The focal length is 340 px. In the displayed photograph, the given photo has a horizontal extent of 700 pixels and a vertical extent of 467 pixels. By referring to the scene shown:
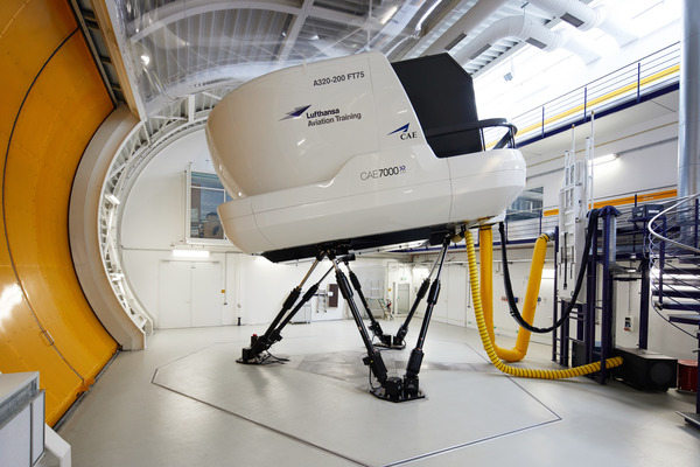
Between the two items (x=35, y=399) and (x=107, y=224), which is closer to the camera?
(x=35, y=399)

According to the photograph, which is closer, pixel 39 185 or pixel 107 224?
pixel 39 185

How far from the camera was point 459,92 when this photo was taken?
3.69 metres

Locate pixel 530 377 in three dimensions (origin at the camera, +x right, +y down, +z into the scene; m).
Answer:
(2.90, 2.32, 5.42)

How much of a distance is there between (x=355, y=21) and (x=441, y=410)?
174 inches

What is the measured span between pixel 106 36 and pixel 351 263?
10.6 metres

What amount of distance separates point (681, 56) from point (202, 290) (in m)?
12.3

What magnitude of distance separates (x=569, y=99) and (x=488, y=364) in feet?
23.9

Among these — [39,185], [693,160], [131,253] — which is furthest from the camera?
[131,253]

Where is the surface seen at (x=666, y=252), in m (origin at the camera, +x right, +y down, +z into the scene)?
(4.64, 0.28, 4.93)

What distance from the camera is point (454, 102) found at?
3.71m

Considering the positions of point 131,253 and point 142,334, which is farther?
point 131,253

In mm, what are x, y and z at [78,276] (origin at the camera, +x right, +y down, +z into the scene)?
(-4636, 728, 5746)

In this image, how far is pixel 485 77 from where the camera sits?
9.95 meters

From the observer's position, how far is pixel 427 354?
22.5 ft

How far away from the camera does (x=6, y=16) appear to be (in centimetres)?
267

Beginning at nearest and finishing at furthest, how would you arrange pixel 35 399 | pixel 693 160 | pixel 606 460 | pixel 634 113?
pixel 35 399 < pixel 606 460 < pixel 693 160 < pixel 634 113

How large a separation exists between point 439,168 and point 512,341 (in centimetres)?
722

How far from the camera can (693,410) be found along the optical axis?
14.3 ft

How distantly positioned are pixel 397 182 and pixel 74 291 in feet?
18.6

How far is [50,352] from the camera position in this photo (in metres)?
3.88

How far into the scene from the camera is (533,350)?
25.1ft

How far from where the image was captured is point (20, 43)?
2967 millimetres
